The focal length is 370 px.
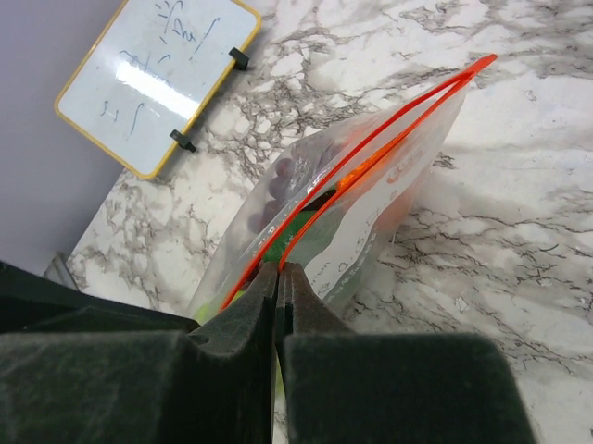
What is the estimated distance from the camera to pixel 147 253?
519 millimetres

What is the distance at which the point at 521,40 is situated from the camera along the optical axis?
0.319 meters

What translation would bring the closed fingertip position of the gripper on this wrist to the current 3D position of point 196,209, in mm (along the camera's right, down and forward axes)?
(-130, -37, 343)

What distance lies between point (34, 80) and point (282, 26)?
39.1cm

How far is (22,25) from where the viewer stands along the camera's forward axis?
526 millimetres

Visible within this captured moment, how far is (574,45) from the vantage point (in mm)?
292

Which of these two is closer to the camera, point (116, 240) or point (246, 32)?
point (246, 32)

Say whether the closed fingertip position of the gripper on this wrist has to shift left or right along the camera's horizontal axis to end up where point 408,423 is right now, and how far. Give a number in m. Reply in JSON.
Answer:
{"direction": "right", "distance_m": 0.016}

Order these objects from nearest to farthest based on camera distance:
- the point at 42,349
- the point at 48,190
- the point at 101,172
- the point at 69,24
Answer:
the point at 42,349 < the point at 69,24 < the point at 48,190 < the point at 101,172

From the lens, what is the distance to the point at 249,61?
0.557 m

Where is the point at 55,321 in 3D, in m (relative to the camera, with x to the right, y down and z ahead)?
(-0.087, 0.035, 0.129)

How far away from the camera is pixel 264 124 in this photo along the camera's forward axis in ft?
1.570

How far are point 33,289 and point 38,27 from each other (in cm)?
59.5

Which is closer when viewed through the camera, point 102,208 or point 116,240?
point 116,240

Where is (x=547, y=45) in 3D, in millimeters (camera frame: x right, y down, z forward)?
(210, -150, 304)

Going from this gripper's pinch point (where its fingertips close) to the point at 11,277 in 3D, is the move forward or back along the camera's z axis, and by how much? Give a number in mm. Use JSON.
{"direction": "back", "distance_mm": 22}

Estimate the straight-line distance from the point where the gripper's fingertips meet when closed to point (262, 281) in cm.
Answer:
3.2

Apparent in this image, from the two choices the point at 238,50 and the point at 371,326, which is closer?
the point at 371,326

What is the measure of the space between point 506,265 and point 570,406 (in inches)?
3.62

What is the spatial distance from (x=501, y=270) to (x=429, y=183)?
0.095 metres

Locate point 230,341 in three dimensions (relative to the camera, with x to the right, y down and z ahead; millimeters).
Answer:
(-13, 23, 71)

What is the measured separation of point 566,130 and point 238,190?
0.335 meters

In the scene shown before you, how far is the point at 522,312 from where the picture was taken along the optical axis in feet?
0.803

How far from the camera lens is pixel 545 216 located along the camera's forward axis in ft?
0.848

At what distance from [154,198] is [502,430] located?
1.934 ft

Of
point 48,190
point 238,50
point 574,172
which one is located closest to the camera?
point 574,172

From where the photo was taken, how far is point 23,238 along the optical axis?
2.082 feet
